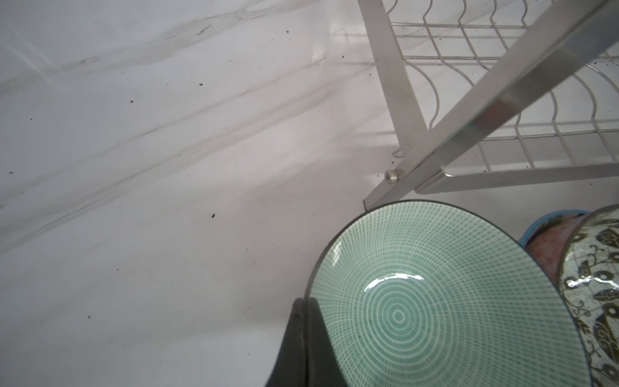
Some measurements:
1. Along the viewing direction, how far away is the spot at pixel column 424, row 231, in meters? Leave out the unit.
0.12
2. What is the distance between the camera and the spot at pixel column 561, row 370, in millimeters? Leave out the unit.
89
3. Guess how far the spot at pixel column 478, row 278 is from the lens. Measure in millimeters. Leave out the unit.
113
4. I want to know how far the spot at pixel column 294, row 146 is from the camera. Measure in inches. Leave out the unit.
8
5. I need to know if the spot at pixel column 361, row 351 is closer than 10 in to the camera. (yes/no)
Yes.
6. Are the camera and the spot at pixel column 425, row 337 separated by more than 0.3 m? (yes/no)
No.
